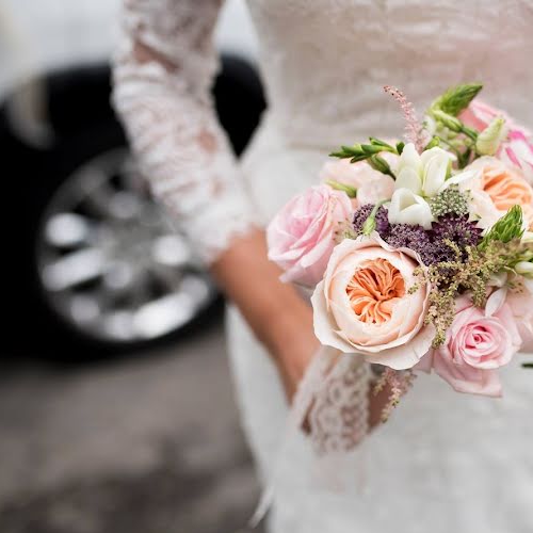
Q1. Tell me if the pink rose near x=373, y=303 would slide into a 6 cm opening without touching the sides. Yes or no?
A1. no

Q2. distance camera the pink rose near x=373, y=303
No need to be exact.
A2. approximately 86 cm

